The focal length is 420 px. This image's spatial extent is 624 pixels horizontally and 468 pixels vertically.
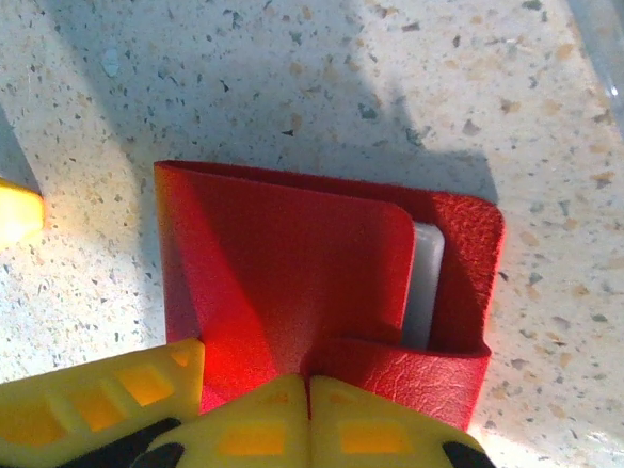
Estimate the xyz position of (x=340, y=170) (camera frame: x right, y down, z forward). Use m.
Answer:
(0.006, -0.014, 0.095)

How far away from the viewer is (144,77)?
0.117 meters

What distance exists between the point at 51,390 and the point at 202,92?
3.00 inches

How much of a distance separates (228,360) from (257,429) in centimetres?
4.2

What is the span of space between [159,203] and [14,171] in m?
0.092

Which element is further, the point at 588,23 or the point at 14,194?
the point at 14,194

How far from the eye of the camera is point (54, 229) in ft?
0.511

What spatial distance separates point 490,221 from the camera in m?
0.080

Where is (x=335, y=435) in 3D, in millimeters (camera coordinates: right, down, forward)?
(4, 32, 65)

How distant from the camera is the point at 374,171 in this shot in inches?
3.59

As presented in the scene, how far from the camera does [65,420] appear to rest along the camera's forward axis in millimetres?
67

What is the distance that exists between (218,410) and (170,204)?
54mm

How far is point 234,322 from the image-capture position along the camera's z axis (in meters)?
0.105

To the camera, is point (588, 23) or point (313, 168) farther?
point (313, 168)

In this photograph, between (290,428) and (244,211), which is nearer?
(290,428)

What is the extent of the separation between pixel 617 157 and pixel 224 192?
76mm

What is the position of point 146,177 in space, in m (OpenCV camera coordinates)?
(-0.050, -0.017, 0.125)

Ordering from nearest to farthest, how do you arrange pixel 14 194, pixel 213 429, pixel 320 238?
pixel 213 429 < pixel 320 238 < pixel 14 194

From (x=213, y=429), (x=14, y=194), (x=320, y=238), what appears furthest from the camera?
(x=14, y=194)

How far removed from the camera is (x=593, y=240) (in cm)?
7.5

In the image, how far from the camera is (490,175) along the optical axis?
0.264 ft

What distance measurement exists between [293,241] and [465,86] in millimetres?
45

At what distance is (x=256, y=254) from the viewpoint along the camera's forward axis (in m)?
0.096
